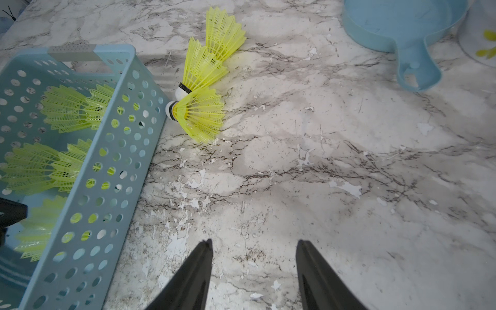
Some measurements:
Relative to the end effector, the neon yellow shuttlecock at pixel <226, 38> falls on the left.
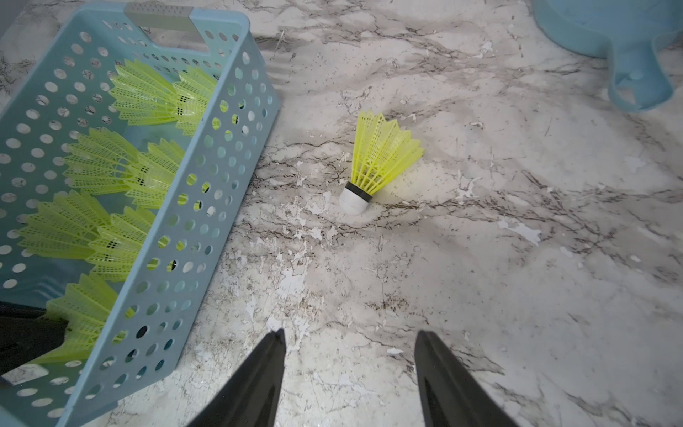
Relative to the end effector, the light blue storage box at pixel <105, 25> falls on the left.
